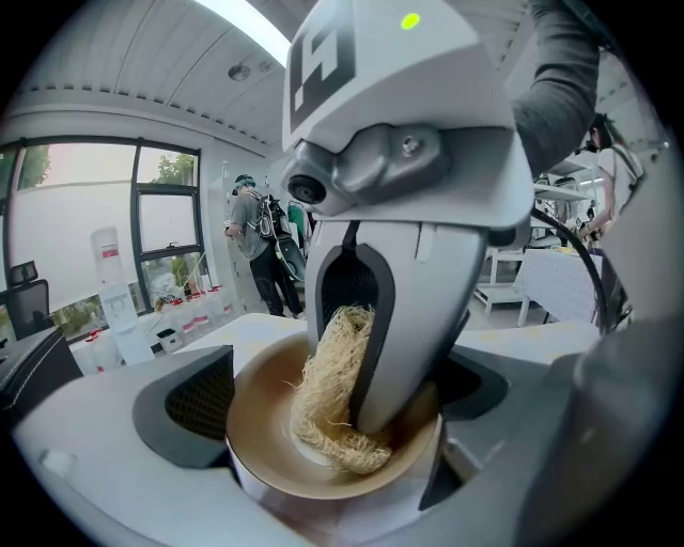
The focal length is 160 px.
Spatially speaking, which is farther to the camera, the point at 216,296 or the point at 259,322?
the point at 216,296

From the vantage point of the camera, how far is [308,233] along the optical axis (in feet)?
11.01

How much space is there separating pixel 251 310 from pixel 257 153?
2782 millimetres

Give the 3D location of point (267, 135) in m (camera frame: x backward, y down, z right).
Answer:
(-2.218, -2.391, -1.230)

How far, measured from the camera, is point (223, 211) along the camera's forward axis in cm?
163.6

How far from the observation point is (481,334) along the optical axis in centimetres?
15.6

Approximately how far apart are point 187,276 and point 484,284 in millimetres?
4343

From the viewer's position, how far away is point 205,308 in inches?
62.49

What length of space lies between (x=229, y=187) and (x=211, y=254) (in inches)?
37.18

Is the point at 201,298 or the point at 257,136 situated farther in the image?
the point at 257,136

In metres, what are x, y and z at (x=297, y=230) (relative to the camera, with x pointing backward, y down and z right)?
(-3.179, -0.816, -0.811)

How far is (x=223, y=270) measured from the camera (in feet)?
6.03

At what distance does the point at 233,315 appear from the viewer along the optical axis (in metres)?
1.94

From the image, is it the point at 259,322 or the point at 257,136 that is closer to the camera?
the point at 259,322

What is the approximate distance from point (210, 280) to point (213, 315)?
57.4 cm

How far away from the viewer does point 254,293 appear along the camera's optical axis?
206.9cm

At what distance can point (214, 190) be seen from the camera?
65.14 inches
